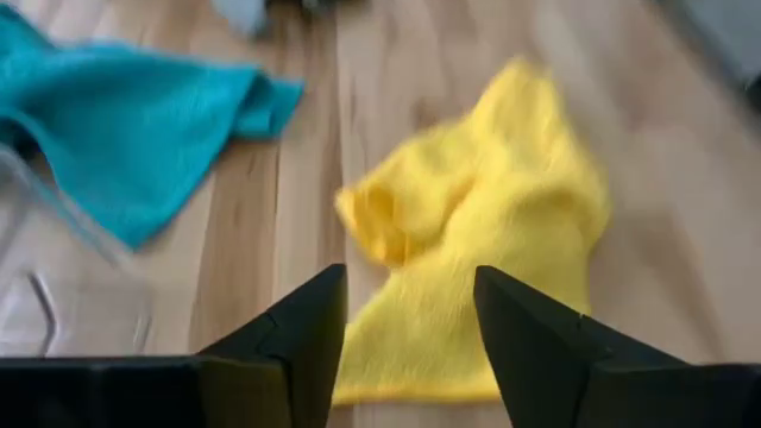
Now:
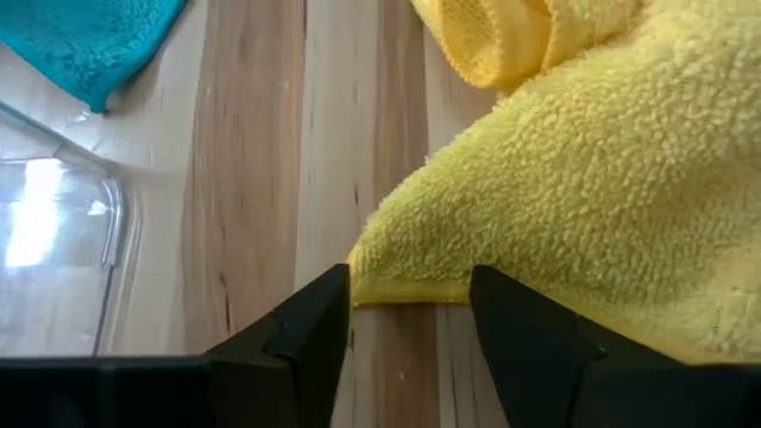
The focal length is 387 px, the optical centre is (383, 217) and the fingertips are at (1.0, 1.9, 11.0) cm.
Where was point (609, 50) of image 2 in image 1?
[433, 251]
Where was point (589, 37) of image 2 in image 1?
[421, 242]
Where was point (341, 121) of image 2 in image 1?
[297, 266]
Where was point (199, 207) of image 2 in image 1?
[203, 312]
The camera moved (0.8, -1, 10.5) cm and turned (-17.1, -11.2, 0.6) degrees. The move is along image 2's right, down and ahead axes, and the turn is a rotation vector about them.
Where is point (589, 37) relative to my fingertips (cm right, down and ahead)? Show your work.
Match in image 1: (421, 242)
Lens distortion: small
Corrected for the turn = (421, 242) rotated by (17.1, 11.2, -0.6) degrees = (502, 122)
Disparity in x = 502 - 589 = -87 px
Pixels from centre = 502 - 383 = 119 px
Depth = (focal length × move right - pixels from centre × move ahead) / disparity = (387 × 0.8 - 119 × 10.5) / (-87) = (309.6 - 1249.5) / (-87) = -939.9 / (-87) = 10.8 cm
Right of the camera = (x - centre x) × depth / focal length = (589 - 383) × 10.8 / 387 = 5.7 cm
Down from the camera = (y - centre y) × depth / focal length = (37 - 217) × 10.8 / 387 = -5.0 cm
Offset = (right, down, depth) - fingertips = (5.7, -5.0, 10.8) - (1.0, 1.9, 11.0) = (4.7, -6.9, -0.2) cm
Between the fingers? no
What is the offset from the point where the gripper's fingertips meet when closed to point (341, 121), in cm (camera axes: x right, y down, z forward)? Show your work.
Match in image 1: (297, 266)
Lens distortion: small
Corrected for the turn = (297, 266) rotated by (17.1, 11.2, -0.6) degrees = (374, 150)
Disparity in x = 374 - 341 = 33 px
Pixels from centre = 374 - 383 = -9 px
Depth = (focal length × move right - pixels from centre × move ahead) / disparity = (387 × 0.8 - (-9) × 10.5) / 33 = (309.6 - (-94.5)) / 33 = 404.1 / 33 = 12.2 cm
Right of the camera = (x - centre x) × depth / focal length = (341 - 383) × 12.2 / 387 = -1.3 cm
Down from the camera = (y - centre y) × depth / focal length = (121 - 217) × 12.2 / 387 = -3.0 cm
Offset = (right, down, depth) - fingertips = (-1.3, -3.0, 12.2) - (1.0, 1.9, 11.0) = (-2.3, -4.9, 1.2) cm
Between the fingers? no
